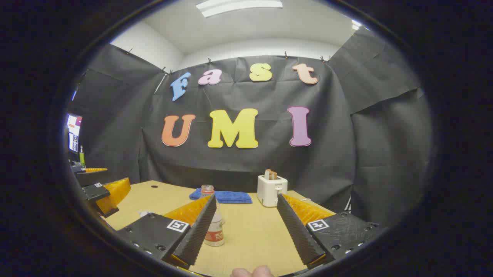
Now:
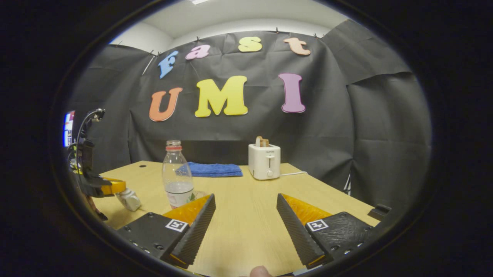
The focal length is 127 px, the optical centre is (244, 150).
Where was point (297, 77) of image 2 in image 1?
[304, 110]
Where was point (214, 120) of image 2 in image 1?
[226, 151]
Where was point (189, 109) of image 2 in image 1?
[202, 139]
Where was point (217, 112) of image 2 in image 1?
[229, 144]
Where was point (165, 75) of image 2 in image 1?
[178, 98]
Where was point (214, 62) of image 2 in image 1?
[226, 90]
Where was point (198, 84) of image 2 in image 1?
[211, 114]
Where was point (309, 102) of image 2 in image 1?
[314, 134]
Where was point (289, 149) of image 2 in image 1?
[295, 179]
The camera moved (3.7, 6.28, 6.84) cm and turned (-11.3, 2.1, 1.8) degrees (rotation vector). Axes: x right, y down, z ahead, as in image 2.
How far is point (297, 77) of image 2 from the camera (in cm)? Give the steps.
Same point in image 1: (304, 110)
Lens distortion: too large to triangulate
Estimated depth ≈ 71.0 cm
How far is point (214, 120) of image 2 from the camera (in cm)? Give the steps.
Same point in image 1: (226, 151)
Lens distortion: too large to triangulate
Estimated depth ≈ 80.7 cm
